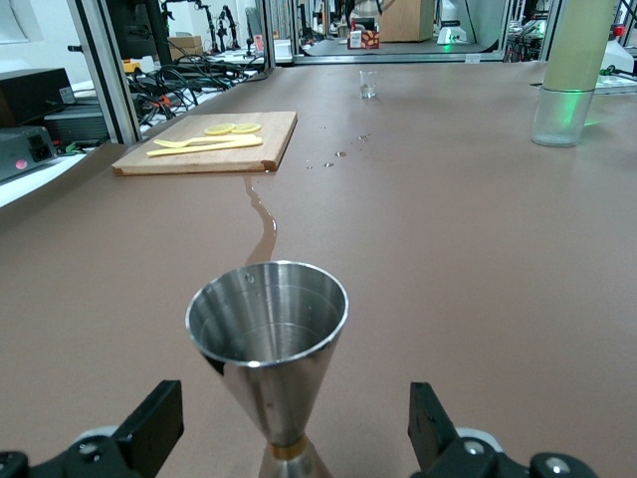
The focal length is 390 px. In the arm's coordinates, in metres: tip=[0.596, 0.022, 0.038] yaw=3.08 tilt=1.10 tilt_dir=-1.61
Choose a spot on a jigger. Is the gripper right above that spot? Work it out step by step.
Jigger: at (266, 323)
Going straight down, the gripper lands at: (297, 389)
Offset right in the picture ~ -0.007 m
Offset up in the picture ~ -0.002 m
Picture right, in the arm's axes = (cos(yaw), sin(yaw)) = (cos(3.08), sin(3.08)) = (-0.998, 0.062)
Picture up, in the arm's axes = (-sin(yaw), cos(yaw)) = (-0.062, -0.998)
Move = offset right * picture right + offset up * picture up = -0.007 * (-0.998, 0.062) + (-0.002) * (-0.062, -0.998) = (0.007, 0.002) m
Target = tip + move = (0.596, 0.022) + (0.007, 0.002) = (0.603, 0.024) m
Distance to move = sqrt(0.007**2 + 0.002**2) = 0.007 m
Lined up (within 0.02 m)? 0.007 < 0.02, so yes
